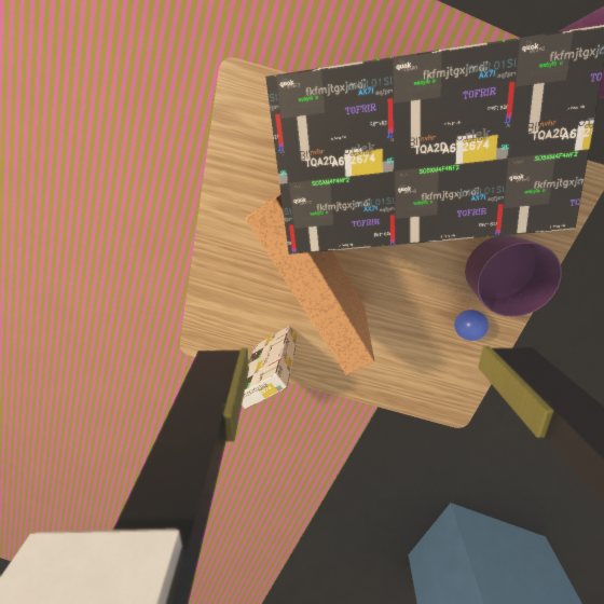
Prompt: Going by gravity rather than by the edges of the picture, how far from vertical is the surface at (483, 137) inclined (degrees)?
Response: 90 degrees

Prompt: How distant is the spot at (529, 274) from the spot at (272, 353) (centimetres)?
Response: 29cm

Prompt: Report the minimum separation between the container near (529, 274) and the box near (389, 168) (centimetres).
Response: 6cm

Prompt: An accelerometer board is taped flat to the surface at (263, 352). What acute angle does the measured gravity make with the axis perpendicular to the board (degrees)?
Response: 90 degrees

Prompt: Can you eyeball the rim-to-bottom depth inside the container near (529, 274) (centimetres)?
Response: 4cm

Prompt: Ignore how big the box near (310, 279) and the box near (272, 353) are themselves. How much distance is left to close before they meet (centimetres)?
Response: 6cm

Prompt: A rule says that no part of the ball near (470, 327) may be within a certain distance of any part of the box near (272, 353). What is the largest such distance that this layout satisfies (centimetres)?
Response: 18cm

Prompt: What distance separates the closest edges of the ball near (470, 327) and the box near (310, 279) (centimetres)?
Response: 10cm

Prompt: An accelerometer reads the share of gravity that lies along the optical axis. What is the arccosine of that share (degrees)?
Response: 23 degrees

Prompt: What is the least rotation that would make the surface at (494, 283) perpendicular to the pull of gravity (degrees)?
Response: 0 degrees

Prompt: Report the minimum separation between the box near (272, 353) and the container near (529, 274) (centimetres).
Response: 20cm

